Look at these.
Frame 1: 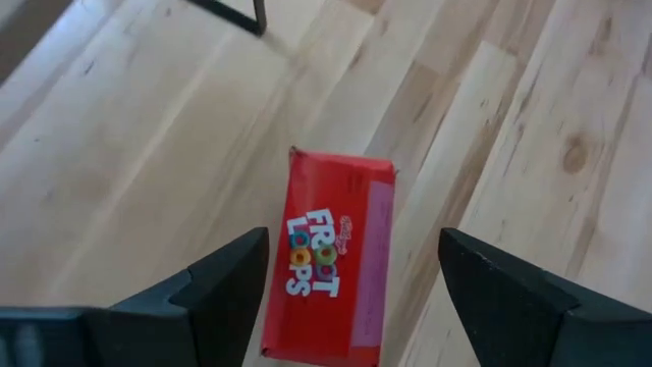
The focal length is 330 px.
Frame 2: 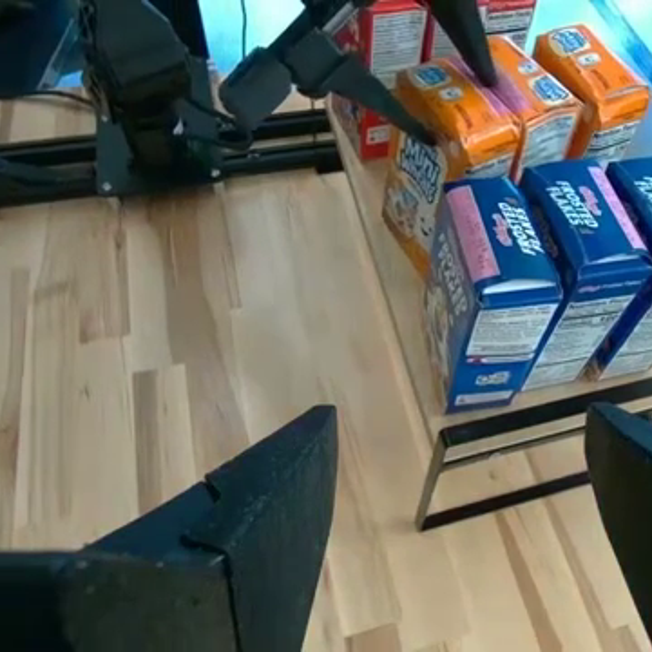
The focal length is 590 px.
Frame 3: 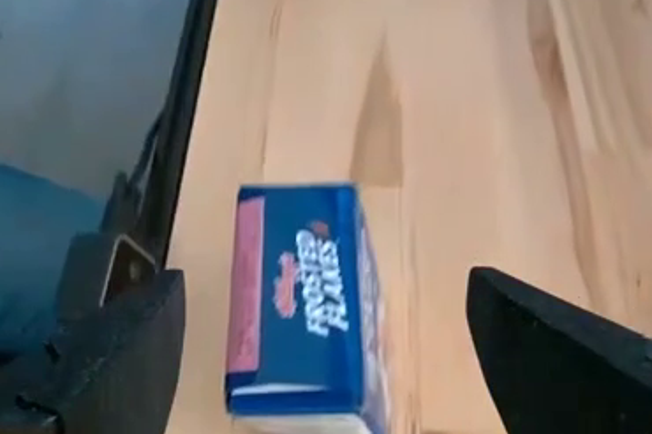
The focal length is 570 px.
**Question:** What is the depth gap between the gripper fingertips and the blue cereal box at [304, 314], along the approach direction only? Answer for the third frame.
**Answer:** 45 millimeters

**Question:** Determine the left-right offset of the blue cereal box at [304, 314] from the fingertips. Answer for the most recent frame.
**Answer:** left 4 millimeters

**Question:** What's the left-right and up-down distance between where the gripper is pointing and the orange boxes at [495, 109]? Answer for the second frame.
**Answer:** right 33 millimeters and up 54 millimeters

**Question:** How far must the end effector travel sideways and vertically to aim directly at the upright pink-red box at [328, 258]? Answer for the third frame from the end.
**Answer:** left 10 millimeters and down 6 millimeters

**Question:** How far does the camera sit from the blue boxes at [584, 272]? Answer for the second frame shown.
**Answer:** 266 millimeters

